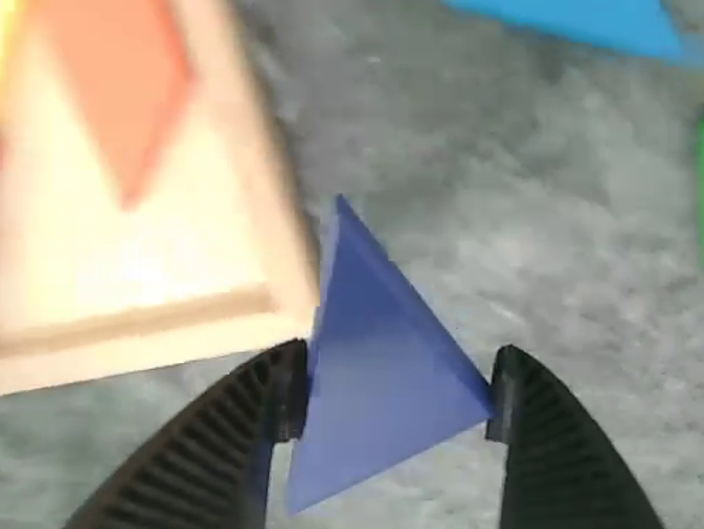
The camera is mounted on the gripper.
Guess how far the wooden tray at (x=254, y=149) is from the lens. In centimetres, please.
The depth is 13.5 cm.
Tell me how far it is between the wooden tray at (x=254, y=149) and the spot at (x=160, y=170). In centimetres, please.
roughly 2.6 cm
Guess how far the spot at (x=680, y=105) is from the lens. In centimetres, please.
Approximately 13.3 cm.
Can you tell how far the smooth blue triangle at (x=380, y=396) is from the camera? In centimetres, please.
It's about 11.2 cm away.
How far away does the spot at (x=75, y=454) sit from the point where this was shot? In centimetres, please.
That's 18.8 cm.
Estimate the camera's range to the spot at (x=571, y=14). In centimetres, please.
Somewhere near 11.7 cm.
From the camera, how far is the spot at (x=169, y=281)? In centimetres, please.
15.9 cm or so.
